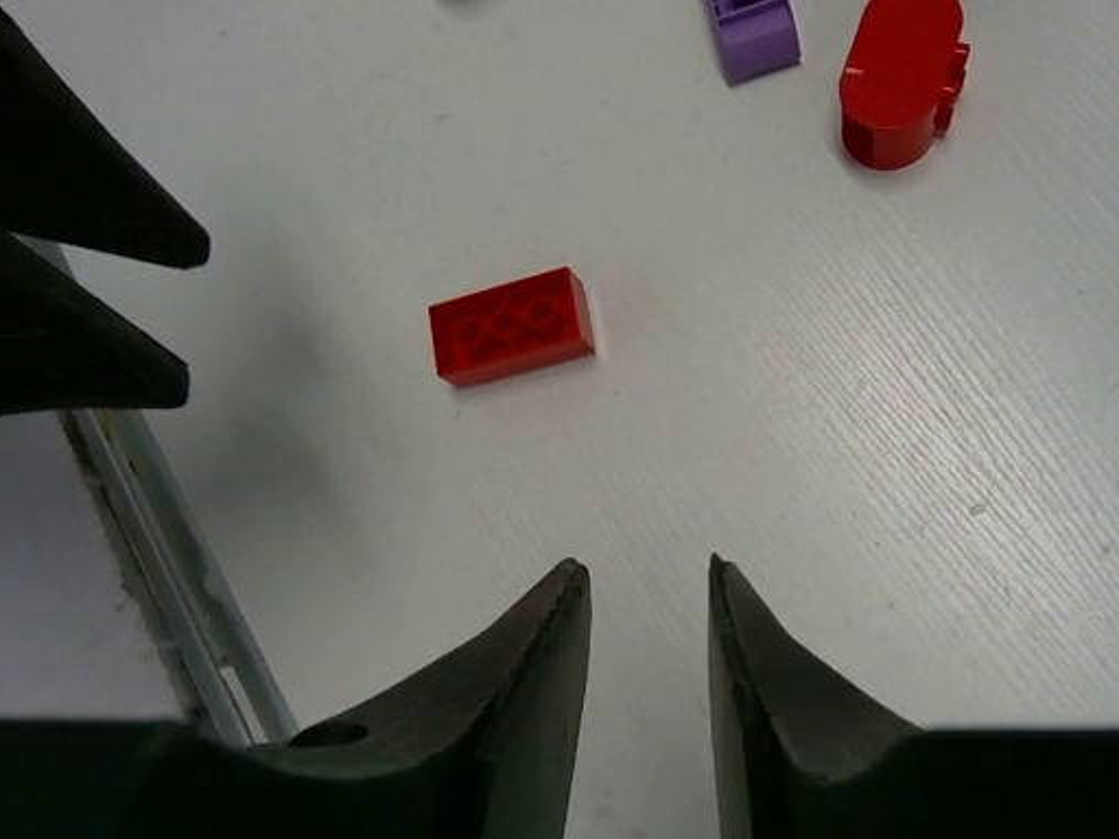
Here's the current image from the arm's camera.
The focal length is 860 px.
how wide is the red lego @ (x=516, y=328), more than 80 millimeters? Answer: No
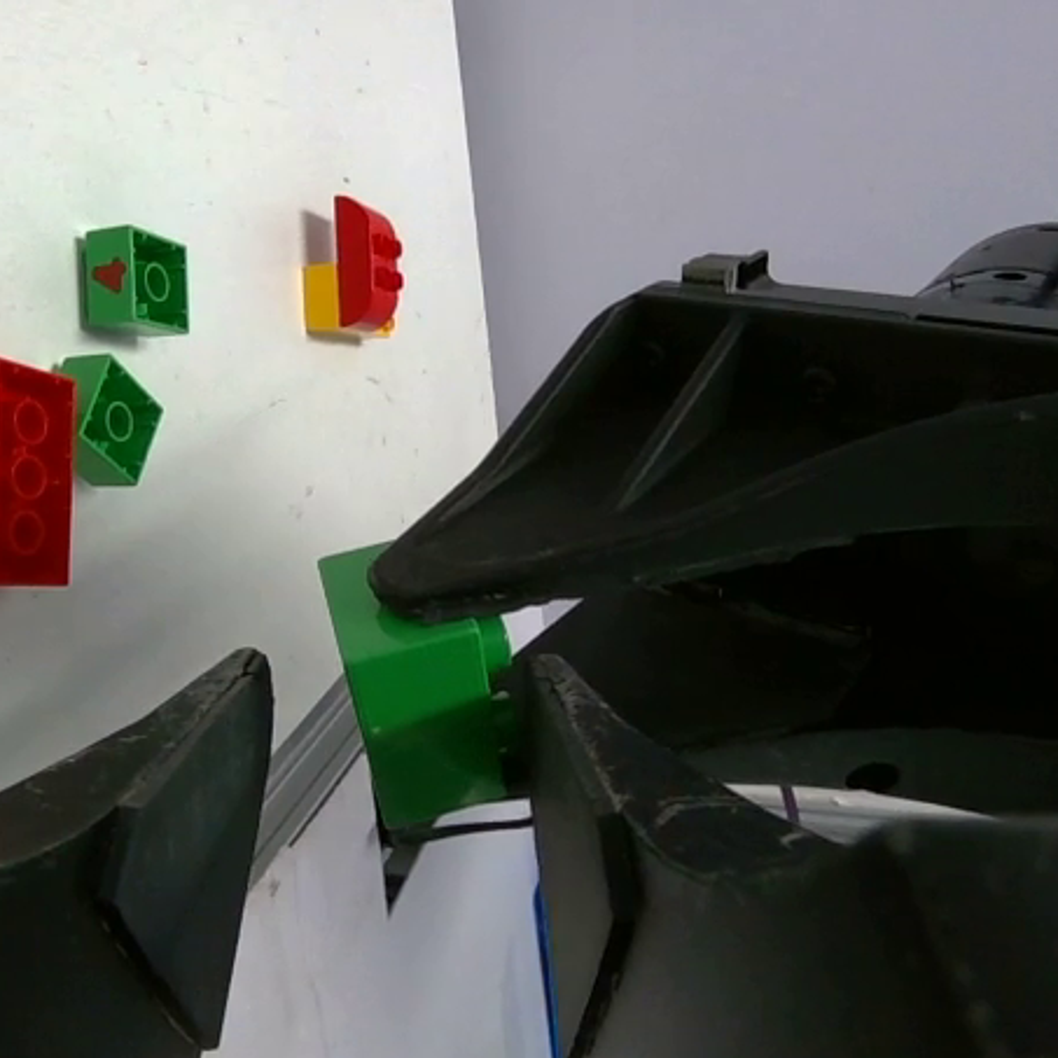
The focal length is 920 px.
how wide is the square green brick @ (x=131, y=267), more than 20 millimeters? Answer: Yes
